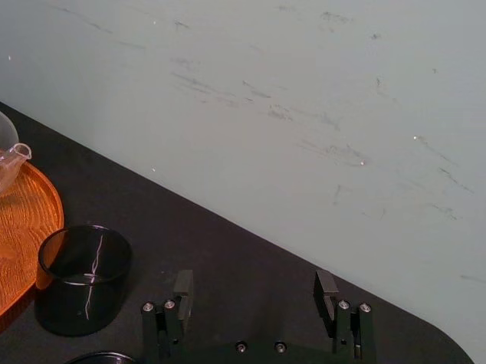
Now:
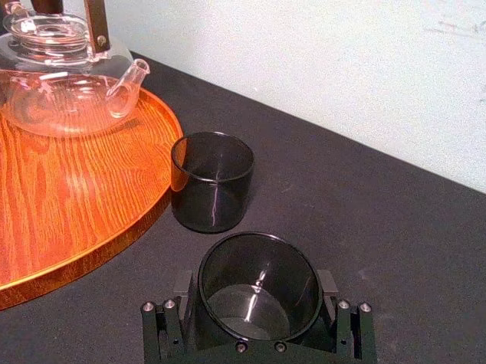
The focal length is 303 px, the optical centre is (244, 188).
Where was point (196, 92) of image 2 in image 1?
[91, 168]
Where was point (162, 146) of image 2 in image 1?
[37, 230]
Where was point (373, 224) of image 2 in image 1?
[248, 315]
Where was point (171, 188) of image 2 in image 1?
[35, 285]
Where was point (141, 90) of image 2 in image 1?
[24, 164]
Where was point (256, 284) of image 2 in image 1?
out of view
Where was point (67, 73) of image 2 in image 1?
out of view
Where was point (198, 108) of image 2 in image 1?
[90, 186]
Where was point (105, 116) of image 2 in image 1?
out of view
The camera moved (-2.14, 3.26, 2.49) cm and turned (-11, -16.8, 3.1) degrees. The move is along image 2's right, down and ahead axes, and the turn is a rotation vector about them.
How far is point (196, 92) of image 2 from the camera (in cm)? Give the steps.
In image 1: (91, 168)
Lens distortion: small
With the camera's turn undone = (91, 168) rotated by (11, 16.8, -3.1) degrees = (186, 118)
Parallax in y = 118 − 92 = 26 px
Pixels from centre = 118 − 188 = -70 px
Depth = (focal length × move down − pixels from centre × move ahead) / parallax = (303 × 3.26 − (-70) × 2.49) / 26 = (987.78 − (-174.3)) / 26 = 1162.08 / 26 = 44.7 cm
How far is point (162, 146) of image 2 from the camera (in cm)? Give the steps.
In image 1: (37, 230)
Lens distortion: small
With the camera's turn undone = (37, 230) rotated by (11, 16.8, -3.1) degrees = (150, 177)
Parallax in y = 177 − 146 = 31 px
Pixels from centre = 177 − 188 = -11 px
Depth = (focal length × move down − pixels from centre × move ahead) / parallax = (303 × 3.26 − (-11) × 2.49) / 31 = (987.78 − (-27.39)) / 31 = 1015.17 / 31 = 32.7 cm
